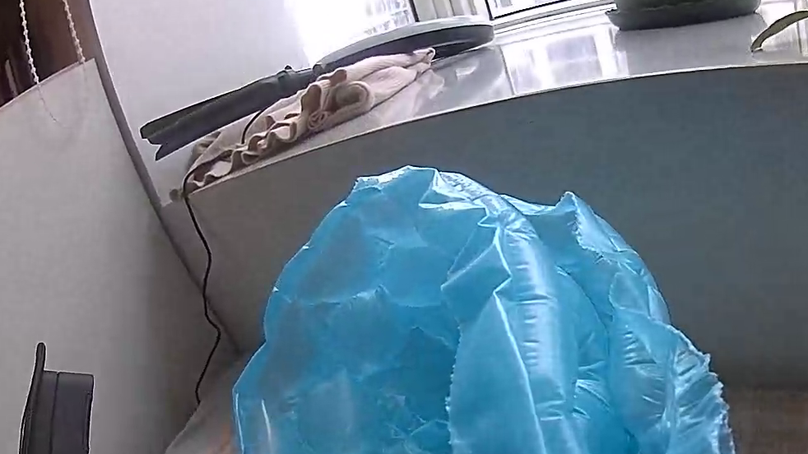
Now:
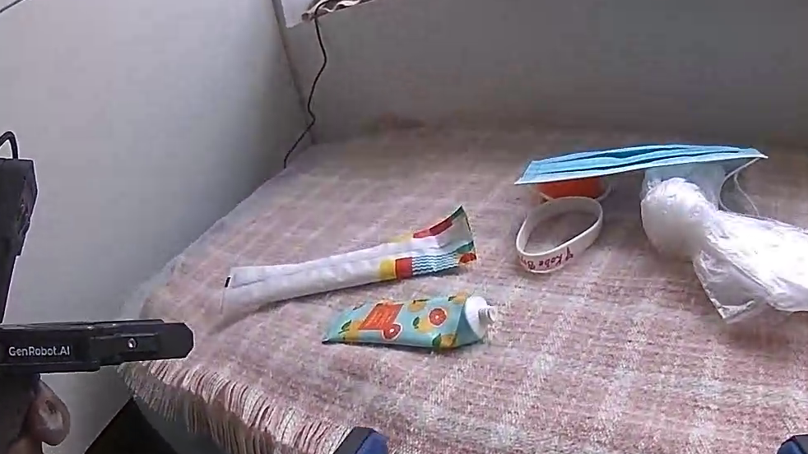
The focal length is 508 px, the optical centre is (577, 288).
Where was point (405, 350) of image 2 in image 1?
out of view
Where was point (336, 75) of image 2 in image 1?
[229, 273]
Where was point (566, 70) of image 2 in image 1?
hidden
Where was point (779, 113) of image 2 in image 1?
out of view
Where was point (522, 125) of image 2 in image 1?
hidden
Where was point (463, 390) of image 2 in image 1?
out of view
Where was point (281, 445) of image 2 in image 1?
out of view
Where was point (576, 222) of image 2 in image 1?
out of view
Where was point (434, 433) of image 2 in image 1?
out of view
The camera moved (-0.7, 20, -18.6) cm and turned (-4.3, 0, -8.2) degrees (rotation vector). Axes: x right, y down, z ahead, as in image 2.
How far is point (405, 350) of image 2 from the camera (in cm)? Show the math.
Match in image 1: out of view, so can't triangulate
Depth ≈ 26.0 cm
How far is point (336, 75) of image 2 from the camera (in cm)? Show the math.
Match in image 1: (229, 273)
Lens distortion: too large to triangulate
Depth ≈ 60.4 cm
